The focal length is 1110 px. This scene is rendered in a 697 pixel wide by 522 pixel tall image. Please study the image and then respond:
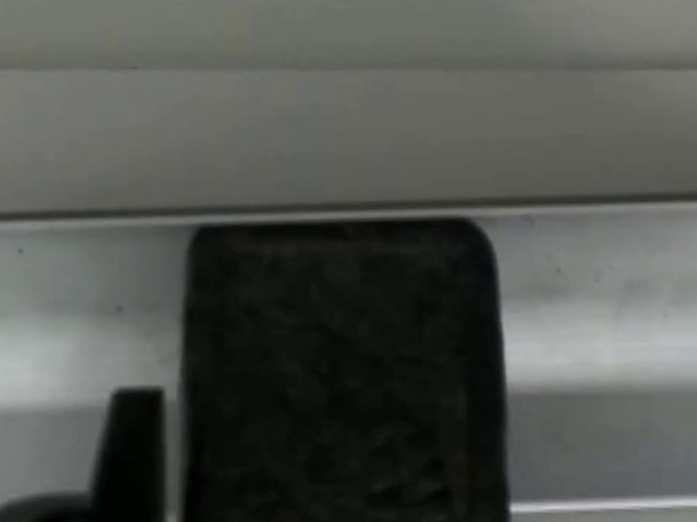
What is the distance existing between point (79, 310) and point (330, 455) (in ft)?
0.196

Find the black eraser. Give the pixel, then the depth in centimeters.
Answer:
(340, 431), 16.5 centimeters

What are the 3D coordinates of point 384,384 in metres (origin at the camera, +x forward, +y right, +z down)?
(0.169, 0.005, 0.019)

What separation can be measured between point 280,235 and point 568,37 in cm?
17.0

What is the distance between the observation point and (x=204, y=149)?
266 millimetres

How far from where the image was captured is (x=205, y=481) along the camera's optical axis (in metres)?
0.160

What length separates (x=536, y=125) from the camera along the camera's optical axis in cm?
28.2

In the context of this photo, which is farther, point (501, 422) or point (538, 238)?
point (538, 238)

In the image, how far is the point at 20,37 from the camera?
0.300 metres

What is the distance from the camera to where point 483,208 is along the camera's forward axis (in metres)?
0.187

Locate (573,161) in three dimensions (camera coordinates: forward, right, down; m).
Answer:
(0.274, 0.053, -0.023)

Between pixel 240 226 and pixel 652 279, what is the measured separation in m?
0.080

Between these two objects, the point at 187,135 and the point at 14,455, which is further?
the point at 187,135

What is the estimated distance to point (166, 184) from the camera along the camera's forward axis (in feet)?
0.844

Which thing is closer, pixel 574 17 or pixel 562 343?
pixel 562 343

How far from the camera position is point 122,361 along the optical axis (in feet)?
0.679

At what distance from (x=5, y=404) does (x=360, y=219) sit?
0.264 feet

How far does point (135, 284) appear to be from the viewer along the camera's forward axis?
7.56 inches
